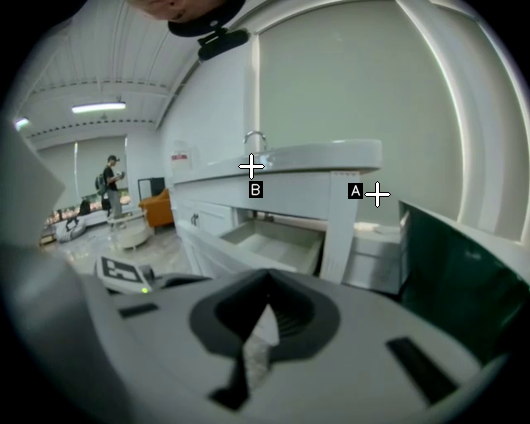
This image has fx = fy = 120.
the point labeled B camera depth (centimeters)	29.2
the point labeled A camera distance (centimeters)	62.2
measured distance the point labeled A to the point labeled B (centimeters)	78.5
